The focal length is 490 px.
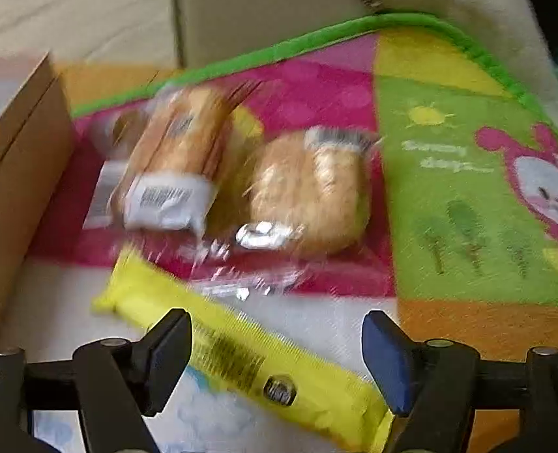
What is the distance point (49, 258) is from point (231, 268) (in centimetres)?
9.8

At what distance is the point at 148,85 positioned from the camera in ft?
1.091

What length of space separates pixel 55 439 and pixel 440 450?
0.503ft

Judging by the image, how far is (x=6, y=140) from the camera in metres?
0.203

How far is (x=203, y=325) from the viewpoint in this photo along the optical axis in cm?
18.3

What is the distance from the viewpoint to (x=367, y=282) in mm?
221

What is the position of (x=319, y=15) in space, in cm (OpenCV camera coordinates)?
(2.9, -15.0, 32.3)

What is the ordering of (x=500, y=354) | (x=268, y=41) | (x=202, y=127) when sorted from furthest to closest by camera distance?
(x=268, y=41), (x=202, y=127), (x=500, y=354)

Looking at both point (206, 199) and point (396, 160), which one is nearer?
point (206, 199)

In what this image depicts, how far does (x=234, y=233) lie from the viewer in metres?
0.208

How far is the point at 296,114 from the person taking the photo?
315mm

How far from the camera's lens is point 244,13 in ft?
1.073

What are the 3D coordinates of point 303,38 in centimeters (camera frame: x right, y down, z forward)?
(1.8, -13.7, 33.5)

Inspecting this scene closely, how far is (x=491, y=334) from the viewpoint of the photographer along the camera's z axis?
20.0 cm

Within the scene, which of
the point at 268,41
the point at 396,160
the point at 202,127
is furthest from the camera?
the point at 268,41

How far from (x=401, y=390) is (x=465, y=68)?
309 millimetres

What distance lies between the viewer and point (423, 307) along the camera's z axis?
0.211 m

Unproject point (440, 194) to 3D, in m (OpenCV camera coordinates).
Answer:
(0.091, -0.018, 0.263)

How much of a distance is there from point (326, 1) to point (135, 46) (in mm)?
299

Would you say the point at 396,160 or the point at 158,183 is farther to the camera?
the point at 396,160

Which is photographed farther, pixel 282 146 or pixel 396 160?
pixel 396 160

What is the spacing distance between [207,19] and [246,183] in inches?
6.99

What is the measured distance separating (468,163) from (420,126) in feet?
0.148
